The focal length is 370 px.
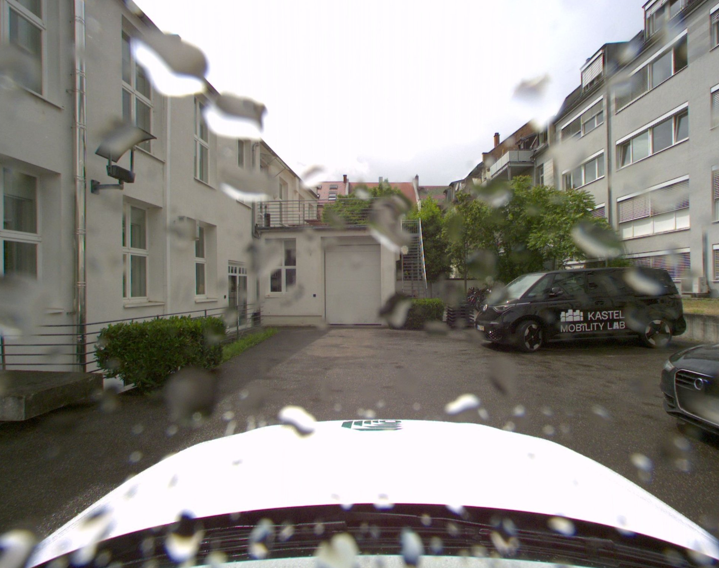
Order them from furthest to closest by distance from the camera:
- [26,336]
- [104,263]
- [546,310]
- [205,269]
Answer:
1. [205,269]
2. [546,310]
3. [104,263]
4. [26,336]

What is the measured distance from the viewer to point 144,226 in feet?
31.2

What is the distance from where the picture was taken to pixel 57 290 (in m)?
6.65

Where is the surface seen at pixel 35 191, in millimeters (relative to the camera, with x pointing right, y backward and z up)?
(-5882, -6736, 1654)

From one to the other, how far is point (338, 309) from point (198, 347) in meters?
10.2

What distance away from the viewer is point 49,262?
6.63 meters

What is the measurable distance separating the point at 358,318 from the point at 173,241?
26.3 ft

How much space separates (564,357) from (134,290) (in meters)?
10.2

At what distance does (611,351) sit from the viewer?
7.90m

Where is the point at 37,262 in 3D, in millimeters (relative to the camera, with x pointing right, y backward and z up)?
(-5712, -6596, 381)

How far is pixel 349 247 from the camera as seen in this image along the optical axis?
51.5ft

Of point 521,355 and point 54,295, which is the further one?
point 521,355

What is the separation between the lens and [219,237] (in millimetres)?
12344

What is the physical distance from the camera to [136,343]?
5.15 m

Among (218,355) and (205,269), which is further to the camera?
(205,269)

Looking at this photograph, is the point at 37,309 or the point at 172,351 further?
the point at 37,309

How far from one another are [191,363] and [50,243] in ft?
12.3

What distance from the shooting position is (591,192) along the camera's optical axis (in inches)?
850

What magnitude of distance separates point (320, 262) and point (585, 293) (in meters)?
9.67

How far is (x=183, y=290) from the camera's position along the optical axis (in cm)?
1026

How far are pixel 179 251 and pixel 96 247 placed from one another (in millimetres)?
2797

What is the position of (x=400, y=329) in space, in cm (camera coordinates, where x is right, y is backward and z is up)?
(138, -1239, -153)

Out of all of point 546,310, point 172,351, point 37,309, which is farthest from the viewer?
point 546,310
